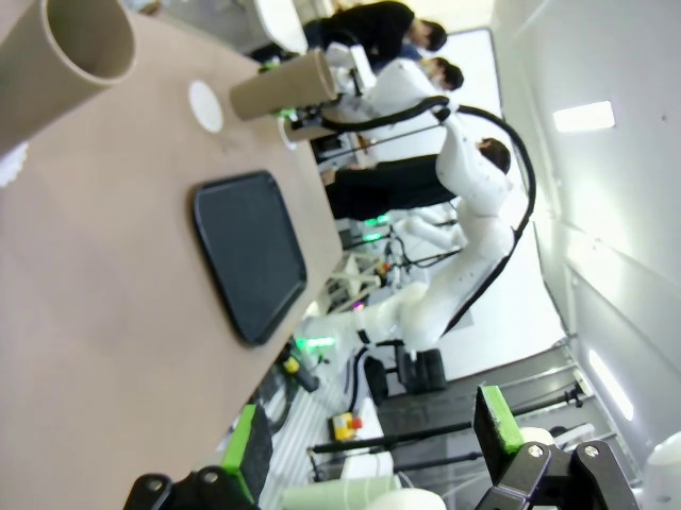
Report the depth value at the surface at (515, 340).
408.2 cm
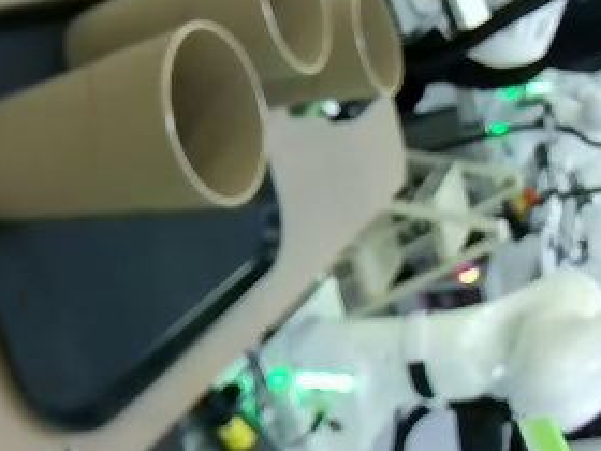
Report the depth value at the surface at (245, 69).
38.2 cm
